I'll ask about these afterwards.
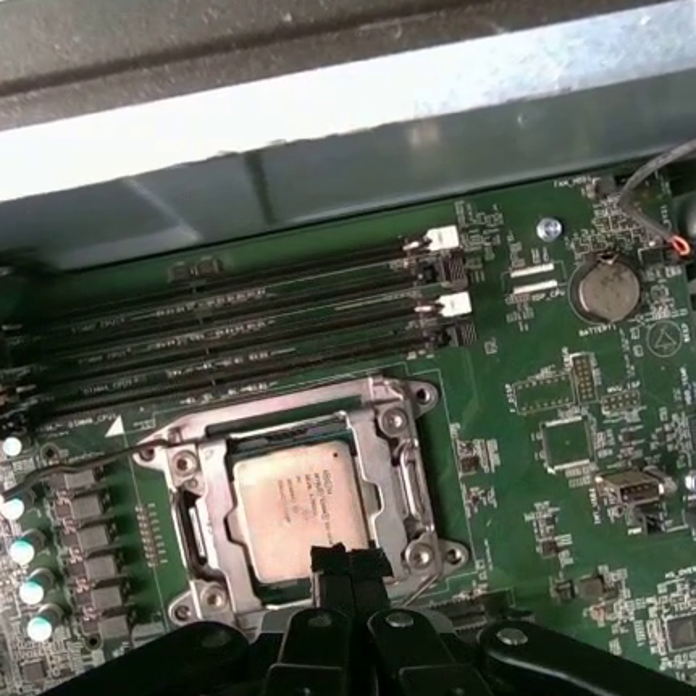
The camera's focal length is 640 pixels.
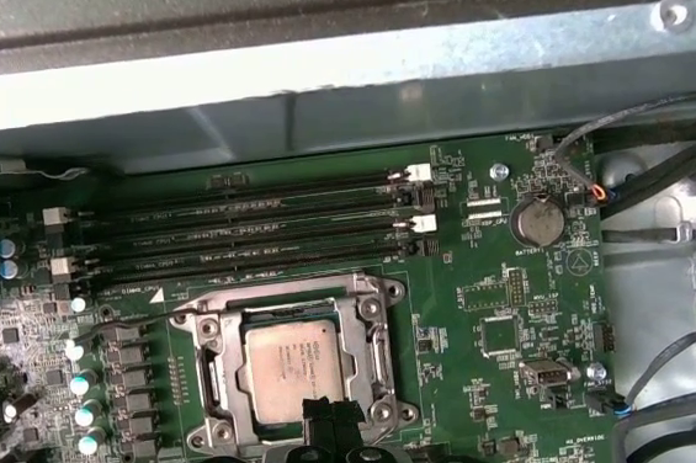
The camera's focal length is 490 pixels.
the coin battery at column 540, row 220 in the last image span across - 2.3 cm
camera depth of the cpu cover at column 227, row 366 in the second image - 20.6 cm
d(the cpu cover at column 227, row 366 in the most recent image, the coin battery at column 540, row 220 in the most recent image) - 14.8 cm
